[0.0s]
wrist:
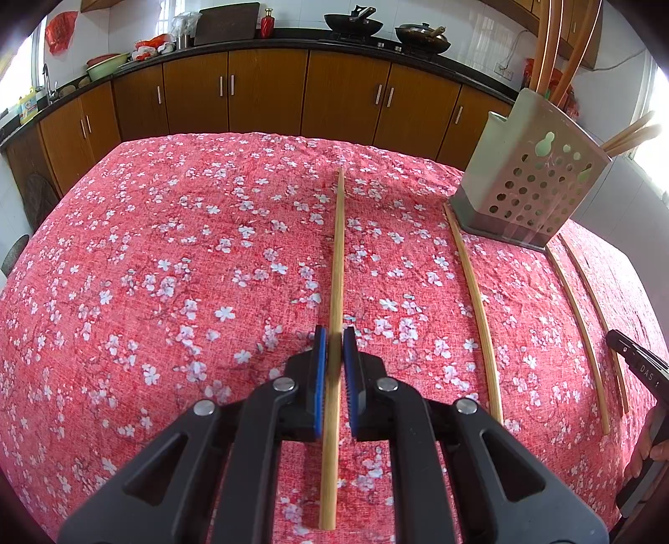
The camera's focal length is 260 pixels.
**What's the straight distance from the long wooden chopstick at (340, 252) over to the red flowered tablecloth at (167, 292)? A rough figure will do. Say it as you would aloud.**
four inches

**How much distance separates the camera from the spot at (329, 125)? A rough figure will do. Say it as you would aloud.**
forty-five inches

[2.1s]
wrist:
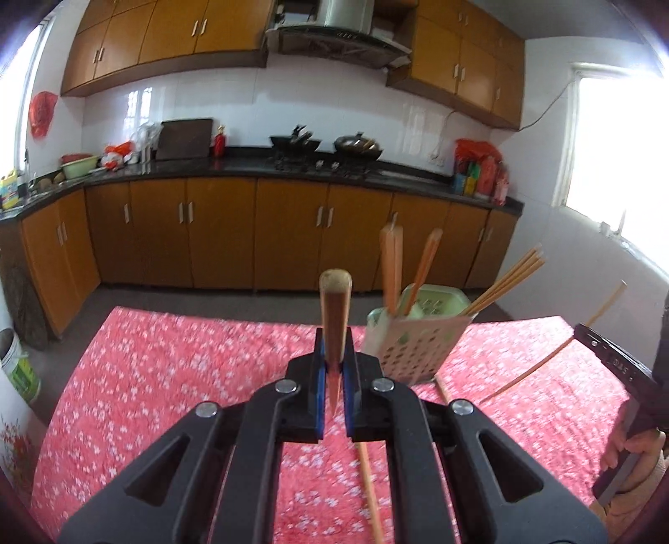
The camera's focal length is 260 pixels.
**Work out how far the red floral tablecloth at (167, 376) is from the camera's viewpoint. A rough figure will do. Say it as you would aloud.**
eleven inches

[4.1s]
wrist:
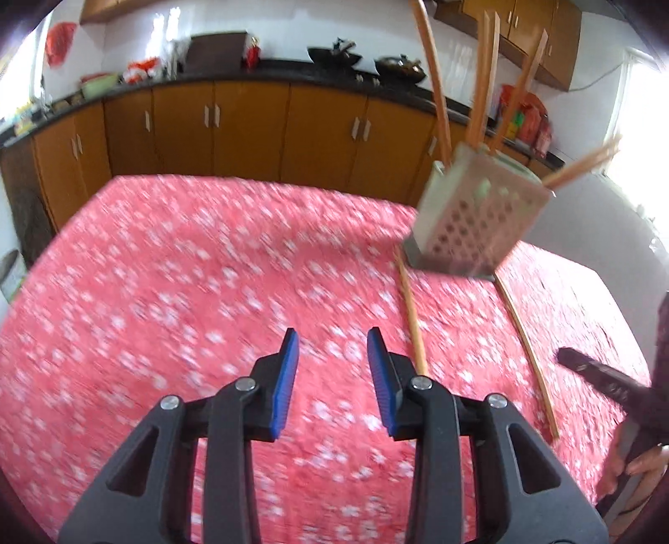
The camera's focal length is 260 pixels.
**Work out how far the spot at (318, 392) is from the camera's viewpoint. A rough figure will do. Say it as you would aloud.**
six inches

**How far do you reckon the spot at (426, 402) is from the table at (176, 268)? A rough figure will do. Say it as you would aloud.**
nine inches

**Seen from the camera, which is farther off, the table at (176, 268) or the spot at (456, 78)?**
the spot at (456, 78)

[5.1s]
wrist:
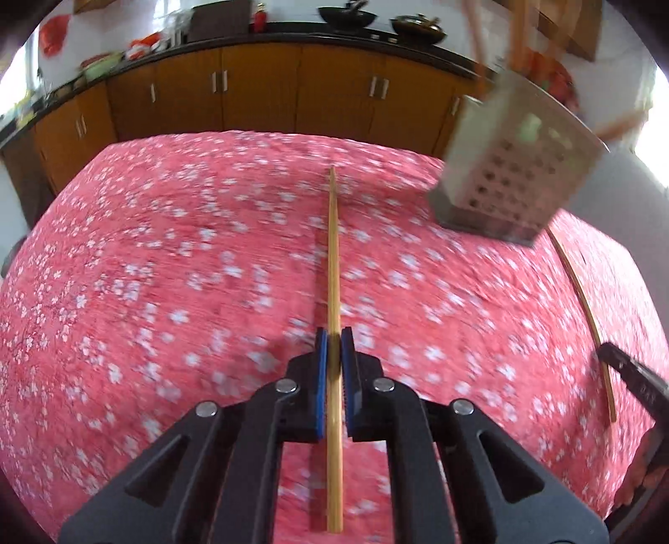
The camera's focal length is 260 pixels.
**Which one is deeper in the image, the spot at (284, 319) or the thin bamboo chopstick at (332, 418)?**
the spot at (284, 319)

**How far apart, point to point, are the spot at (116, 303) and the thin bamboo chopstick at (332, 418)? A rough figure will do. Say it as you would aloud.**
six inches

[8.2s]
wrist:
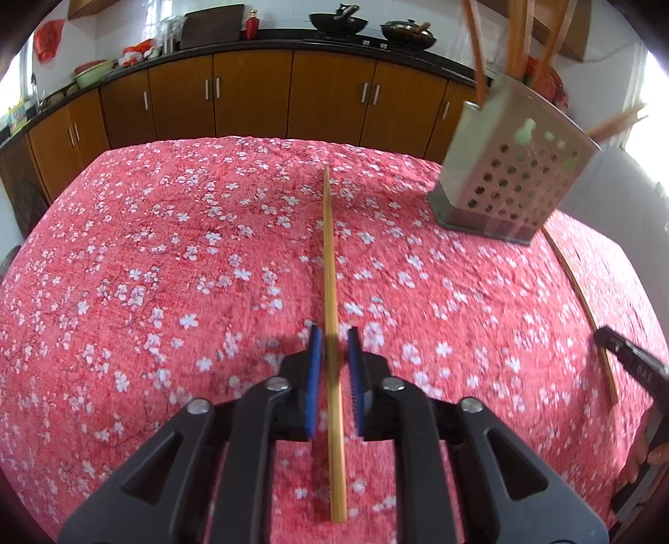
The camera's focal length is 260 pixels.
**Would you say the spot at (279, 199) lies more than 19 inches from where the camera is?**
no

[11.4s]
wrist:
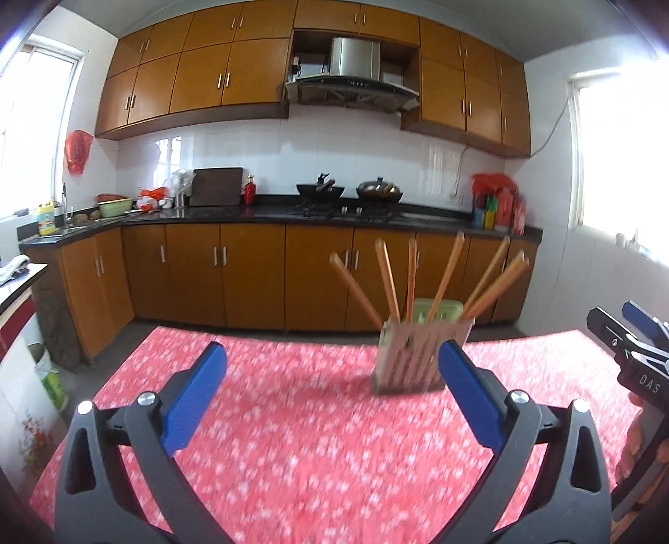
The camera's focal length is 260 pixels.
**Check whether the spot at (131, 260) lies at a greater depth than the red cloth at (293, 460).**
yes

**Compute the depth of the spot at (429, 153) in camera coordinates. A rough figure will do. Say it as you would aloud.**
seventy-three inches

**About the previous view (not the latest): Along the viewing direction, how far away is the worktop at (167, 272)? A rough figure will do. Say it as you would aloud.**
six inches

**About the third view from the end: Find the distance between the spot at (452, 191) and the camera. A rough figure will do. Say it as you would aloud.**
seven inches

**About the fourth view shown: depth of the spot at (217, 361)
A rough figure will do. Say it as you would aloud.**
five inches

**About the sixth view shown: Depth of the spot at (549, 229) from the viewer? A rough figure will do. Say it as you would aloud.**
fifty-eight inches

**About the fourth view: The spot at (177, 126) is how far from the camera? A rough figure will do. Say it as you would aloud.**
forty-one inches

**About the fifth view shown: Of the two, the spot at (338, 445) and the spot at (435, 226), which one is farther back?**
the spot at (435, 226)

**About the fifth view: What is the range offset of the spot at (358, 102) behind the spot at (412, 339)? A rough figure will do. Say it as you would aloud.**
thirty-five inches

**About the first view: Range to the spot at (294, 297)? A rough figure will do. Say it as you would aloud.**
six inches

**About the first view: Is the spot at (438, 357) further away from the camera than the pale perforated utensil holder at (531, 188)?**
no

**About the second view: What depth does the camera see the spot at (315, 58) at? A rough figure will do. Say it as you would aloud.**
fifty-three inches

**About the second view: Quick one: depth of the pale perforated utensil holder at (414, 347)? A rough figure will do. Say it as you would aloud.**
twelve inches

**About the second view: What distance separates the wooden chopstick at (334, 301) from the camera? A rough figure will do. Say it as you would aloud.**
three inches

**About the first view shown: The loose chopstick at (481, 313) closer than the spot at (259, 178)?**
yes

